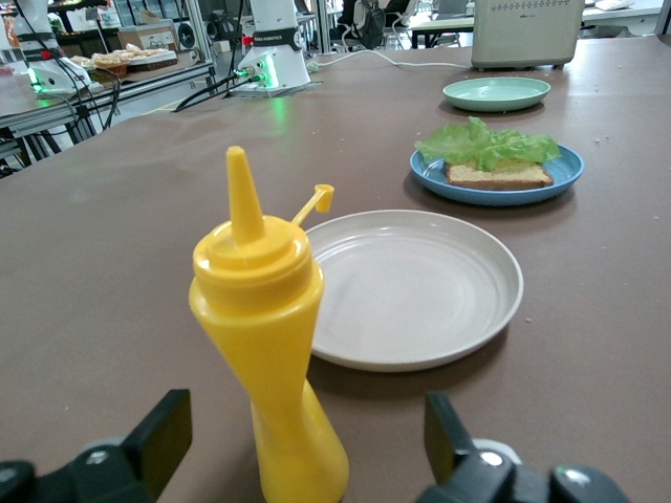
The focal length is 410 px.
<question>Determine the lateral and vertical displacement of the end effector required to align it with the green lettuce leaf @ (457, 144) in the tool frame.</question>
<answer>16.7 cm to the right and 15.7 cm up</answer>
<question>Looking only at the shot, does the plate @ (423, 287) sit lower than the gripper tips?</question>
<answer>no</answer>
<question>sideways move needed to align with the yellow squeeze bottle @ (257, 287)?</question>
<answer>1.3 cm to the left</answer>
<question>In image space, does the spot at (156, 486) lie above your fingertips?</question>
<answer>no</answer>
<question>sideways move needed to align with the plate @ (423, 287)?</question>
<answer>8.1 cm to the right</answer>
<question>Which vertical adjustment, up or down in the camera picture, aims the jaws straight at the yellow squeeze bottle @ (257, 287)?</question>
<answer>up</answer>
